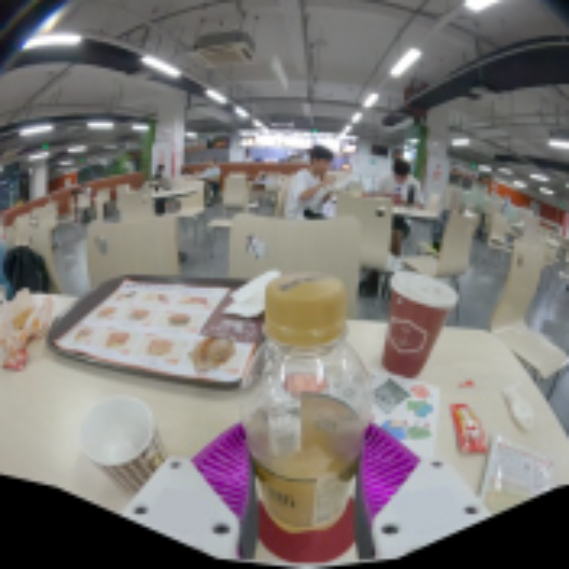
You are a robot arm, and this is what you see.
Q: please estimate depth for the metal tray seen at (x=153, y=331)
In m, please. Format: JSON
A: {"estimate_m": 0.413}
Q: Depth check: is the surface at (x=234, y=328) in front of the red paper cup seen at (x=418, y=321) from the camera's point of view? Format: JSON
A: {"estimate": false}
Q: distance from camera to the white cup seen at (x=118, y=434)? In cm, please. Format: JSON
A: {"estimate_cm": 21.7}
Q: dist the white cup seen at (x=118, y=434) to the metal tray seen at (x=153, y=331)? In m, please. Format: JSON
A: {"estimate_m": 0.212}
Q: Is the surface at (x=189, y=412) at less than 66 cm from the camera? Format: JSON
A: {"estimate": true}
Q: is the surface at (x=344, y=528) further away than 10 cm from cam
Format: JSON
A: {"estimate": true}
